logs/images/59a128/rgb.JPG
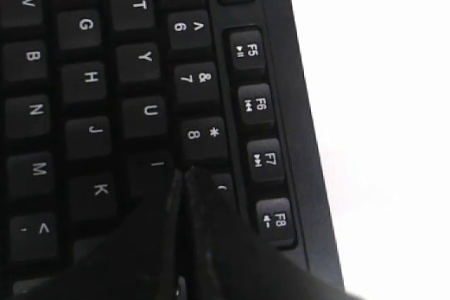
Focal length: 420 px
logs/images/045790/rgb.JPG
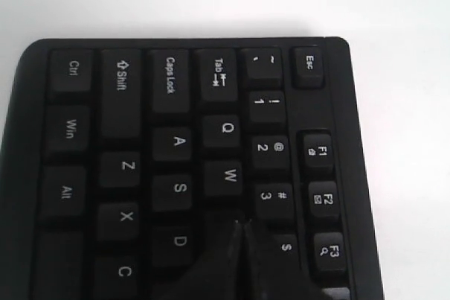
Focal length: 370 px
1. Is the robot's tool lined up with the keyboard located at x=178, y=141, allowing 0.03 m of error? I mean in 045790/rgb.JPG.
No
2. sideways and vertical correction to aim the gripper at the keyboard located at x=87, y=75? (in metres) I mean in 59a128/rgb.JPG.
0.032 left and 0.032 up
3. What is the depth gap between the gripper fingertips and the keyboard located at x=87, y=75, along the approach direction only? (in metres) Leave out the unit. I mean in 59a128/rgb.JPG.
0.038
